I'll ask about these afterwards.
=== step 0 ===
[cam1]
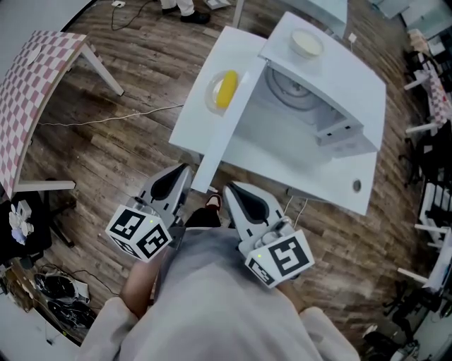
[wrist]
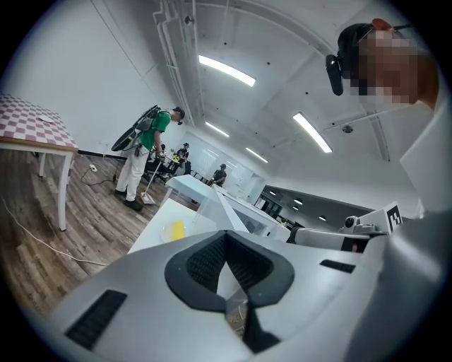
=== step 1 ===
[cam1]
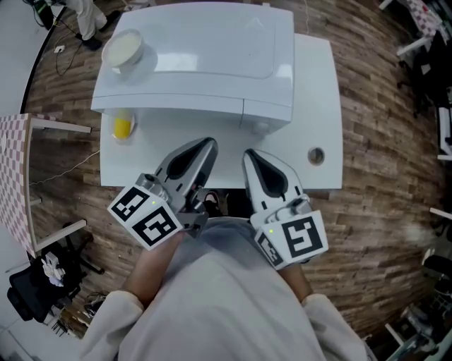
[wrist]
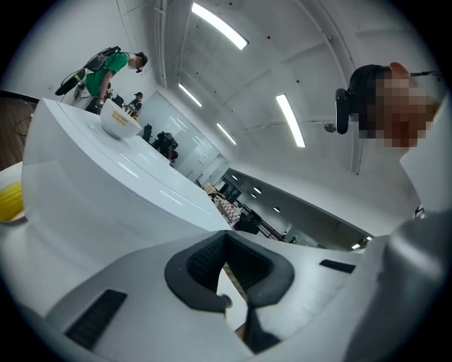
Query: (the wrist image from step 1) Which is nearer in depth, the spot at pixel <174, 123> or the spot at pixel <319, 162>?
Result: The spot at pixel <319, 162>.
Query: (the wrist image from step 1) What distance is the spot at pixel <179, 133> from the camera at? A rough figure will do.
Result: 4.5m.
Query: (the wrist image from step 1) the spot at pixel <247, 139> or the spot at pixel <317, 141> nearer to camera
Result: The spot at pixel <317, 141>.
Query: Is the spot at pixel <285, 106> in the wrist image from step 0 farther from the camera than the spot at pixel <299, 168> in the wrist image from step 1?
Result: No.
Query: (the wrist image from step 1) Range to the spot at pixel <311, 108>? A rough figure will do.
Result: 1.8m.
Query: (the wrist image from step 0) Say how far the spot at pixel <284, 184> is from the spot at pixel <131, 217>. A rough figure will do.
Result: 5.2m.
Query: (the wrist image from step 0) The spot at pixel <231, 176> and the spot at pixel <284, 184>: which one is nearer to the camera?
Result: The spot at pixel <284, 184>.
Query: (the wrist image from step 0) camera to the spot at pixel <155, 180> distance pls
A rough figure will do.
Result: 2.9m.
